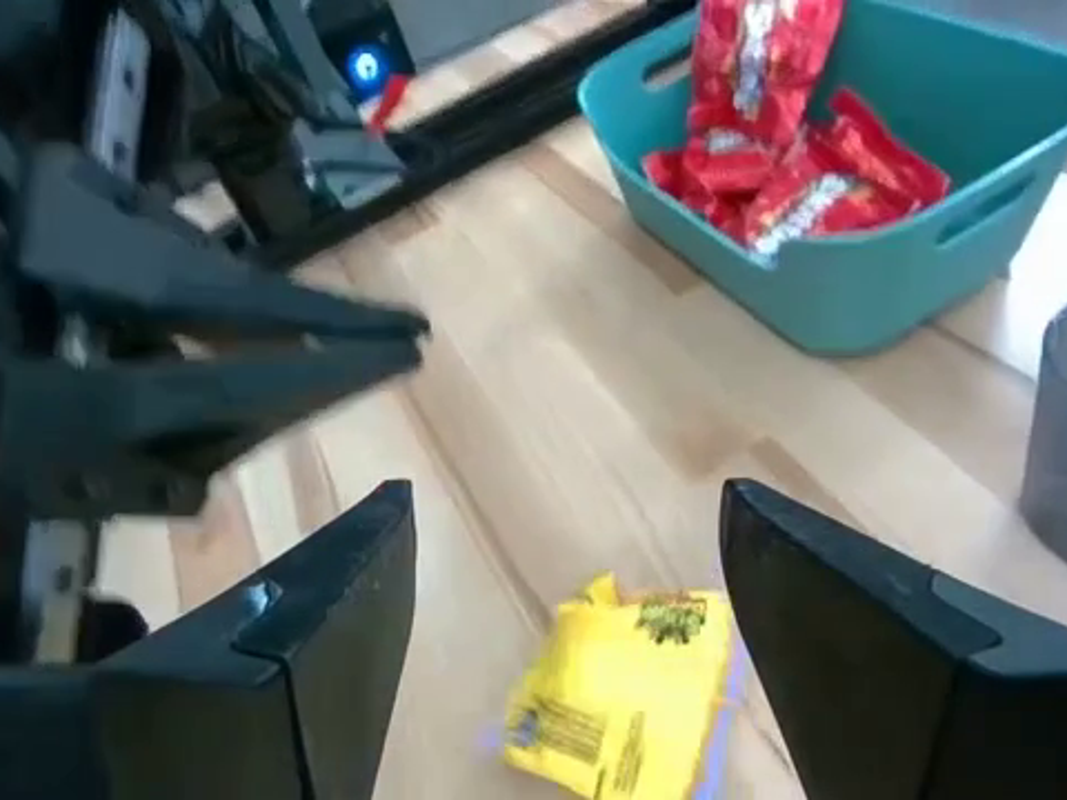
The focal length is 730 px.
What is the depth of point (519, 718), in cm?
24.4
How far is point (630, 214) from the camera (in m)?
0.422
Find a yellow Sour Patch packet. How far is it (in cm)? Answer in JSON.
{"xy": [614, 703], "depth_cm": 23.1}
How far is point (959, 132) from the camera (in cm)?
33.3
